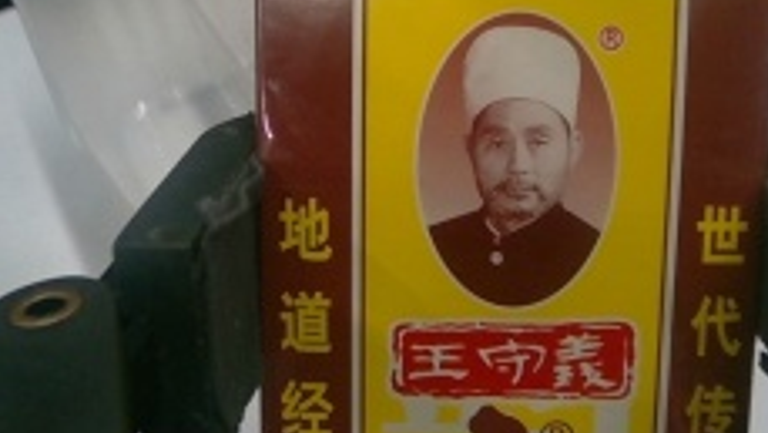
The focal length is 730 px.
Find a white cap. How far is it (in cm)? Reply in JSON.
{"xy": [521, 62], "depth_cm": 8.1}
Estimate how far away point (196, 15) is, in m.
0.363
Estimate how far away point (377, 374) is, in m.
0.084
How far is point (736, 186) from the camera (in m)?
0.082
